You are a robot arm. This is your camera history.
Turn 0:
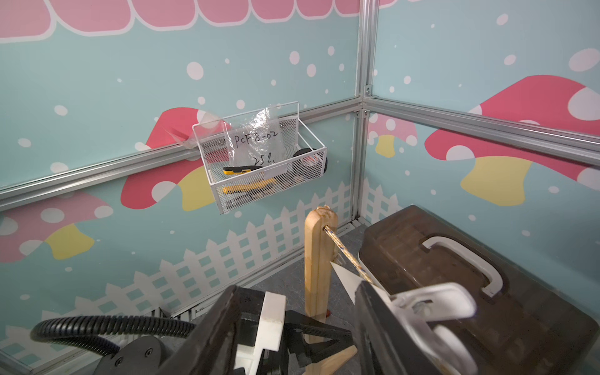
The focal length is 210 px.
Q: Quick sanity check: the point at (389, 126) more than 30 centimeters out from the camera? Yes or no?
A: Yes.
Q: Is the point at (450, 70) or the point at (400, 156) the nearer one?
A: The point at (450, 70).
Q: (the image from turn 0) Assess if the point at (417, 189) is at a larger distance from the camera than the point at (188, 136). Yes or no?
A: Yes.
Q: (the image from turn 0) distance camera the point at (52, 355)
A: 51.4 centimeters.
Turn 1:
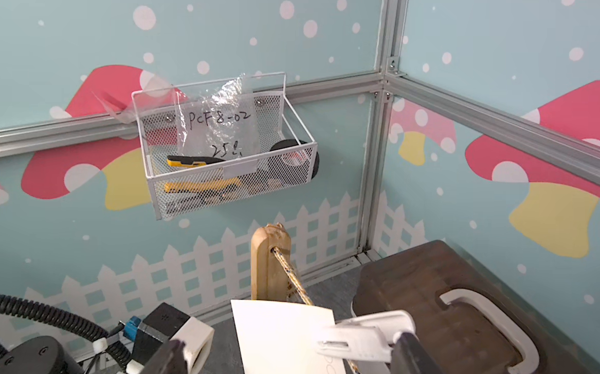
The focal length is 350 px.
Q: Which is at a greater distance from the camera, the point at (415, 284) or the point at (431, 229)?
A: The point at (431, 229).
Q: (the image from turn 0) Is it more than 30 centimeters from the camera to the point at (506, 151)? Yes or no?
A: Yes.
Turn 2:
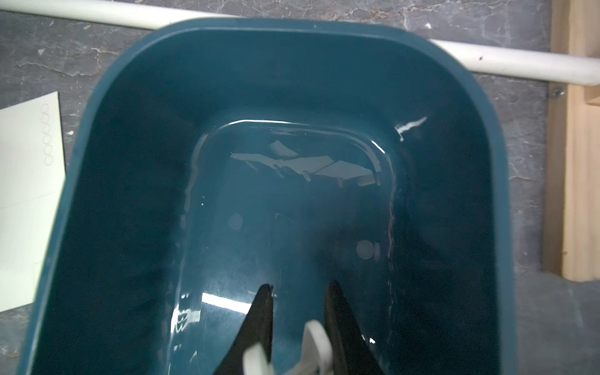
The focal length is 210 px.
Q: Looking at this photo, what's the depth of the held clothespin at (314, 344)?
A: 7.5 centimeters.
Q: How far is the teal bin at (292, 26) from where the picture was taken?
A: 8.8 centimeters.
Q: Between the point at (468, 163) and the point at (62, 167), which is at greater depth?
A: The point at (62, 167).
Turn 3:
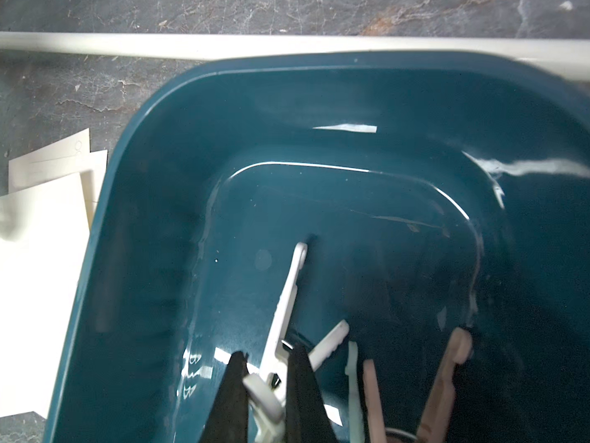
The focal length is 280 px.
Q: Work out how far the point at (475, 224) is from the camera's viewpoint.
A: 13.2 centimeters.
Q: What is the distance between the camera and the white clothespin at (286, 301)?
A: 14.3 centimeters.
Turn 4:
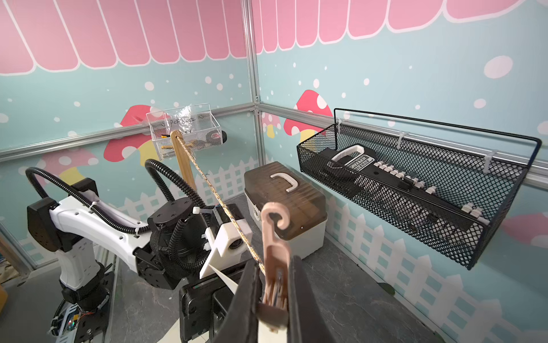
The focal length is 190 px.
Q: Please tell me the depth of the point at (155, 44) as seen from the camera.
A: 71.3 centimeters.
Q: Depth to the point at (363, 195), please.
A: 39.4 centimeters.
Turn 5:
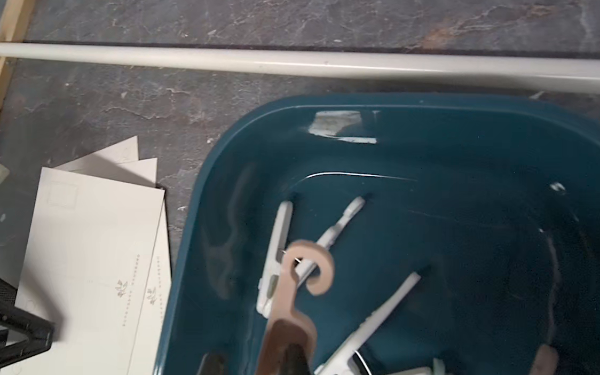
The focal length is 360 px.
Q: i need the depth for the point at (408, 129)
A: 16.1 centimeters.
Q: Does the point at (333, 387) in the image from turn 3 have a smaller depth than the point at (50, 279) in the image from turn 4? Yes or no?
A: Yes.
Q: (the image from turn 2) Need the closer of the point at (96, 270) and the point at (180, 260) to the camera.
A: The point at (96, 270).
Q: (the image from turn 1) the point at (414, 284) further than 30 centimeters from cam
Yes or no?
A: Yes.
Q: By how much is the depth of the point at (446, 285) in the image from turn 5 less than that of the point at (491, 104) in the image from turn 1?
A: 36.7 centimeters.
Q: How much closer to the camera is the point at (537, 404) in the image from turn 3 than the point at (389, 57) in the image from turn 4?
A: 33.9 centimeters.
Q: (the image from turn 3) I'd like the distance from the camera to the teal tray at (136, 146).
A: 11.0 centimeters.
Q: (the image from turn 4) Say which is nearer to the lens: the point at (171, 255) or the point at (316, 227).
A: The point at (171, 255).
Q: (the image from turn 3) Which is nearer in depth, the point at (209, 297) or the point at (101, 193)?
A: The point at (101, 193).
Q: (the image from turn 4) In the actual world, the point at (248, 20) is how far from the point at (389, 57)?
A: 64.6 centimeters.
